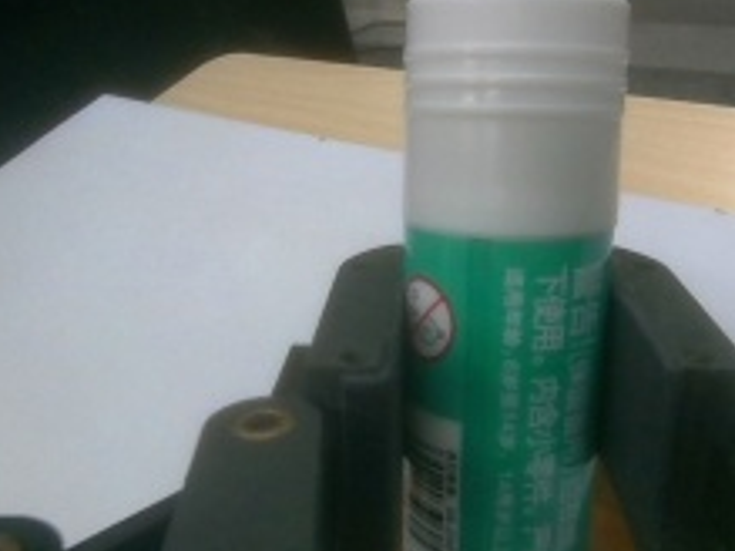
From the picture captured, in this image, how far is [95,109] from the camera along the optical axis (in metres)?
0.48

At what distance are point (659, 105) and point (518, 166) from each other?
0.31 meters

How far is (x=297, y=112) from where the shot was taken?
0.44m

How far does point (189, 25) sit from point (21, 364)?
79.2 centimetres

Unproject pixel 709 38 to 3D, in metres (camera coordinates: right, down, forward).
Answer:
(0.776, -0.536, 1.572)

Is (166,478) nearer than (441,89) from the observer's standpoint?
No

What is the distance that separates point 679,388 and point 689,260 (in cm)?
20.1

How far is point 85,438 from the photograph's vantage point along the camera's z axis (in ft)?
0.89

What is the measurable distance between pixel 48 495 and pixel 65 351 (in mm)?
71

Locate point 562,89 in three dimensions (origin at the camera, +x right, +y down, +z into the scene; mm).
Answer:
(20, -19, 72)

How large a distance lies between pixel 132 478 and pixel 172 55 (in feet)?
2.76

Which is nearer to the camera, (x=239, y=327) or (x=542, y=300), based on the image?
(x=542, y=300)

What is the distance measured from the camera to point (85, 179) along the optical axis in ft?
1.36

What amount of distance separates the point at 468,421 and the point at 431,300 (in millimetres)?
14

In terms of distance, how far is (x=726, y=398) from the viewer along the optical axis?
0.07 m

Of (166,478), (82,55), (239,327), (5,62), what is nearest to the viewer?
(166,478)

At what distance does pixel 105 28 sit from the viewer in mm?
902

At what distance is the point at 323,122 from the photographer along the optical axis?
16.67 inches

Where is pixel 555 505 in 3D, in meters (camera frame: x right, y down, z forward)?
(0.021, 0.026, 0.081)

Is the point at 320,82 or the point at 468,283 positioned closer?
the point at 468,283

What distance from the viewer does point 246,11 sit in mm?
1086

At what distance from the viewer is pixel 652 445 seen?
71 mm

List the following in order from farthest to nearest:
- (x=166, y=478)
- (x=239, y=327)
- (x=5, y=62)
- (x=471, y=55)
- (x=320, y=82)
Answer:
(x=5, y=62)
(x=320, y=82)
(x=239, y=327)
(x=166, y=478)
(x=471, y=55)
